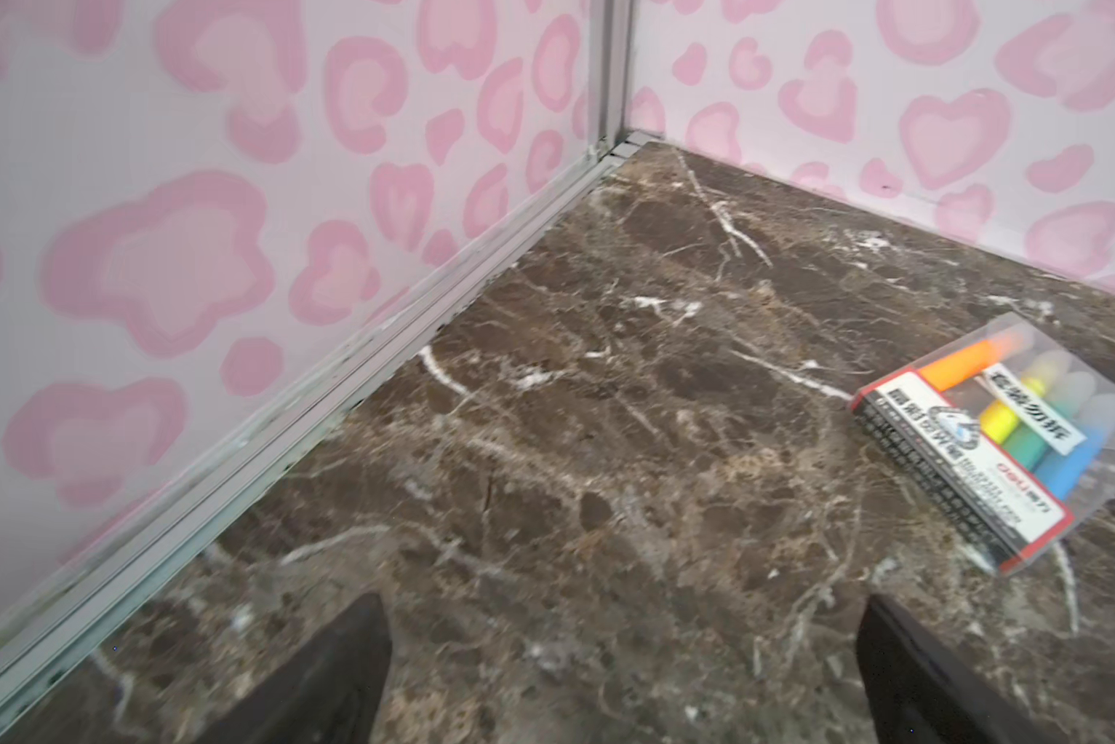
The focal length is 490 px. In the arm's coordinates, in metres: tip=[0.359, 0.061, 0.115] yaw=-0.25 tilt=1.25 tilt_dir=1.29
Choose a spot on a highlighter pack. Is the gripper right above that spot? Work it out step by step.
Highlighter pack: pixel (1003, 423)
Going straight down, the gripper lands at: (590, 733)
Error right in the image ≈ 0.206 m
Error up in the image ≈ 0.116 m
Image right, in the arm's axes = (cos(yaw), sin(yaw)) = (cos(-0.25), sin(-0.25)) = (0.969, -0.247)
Image up, in the arm's axes = (-sin(yaw), cos(yaw)) = (0.247, 0.969)
Move = error right · image right + error up · image up = 0.206 · (0.969, -0.247) + 0.116 · (0.247, 0.969) = (0.228, 0.062) m
Target = tip + move = (0.359, 0.061) + (0.228, 0.062) = (0.587, 0.123) m
Length of the move = √(0.228² + 0.062²) = 0.236 m
Lined up (within 0.02 m)? 0.236 ≥ 0.02, so no
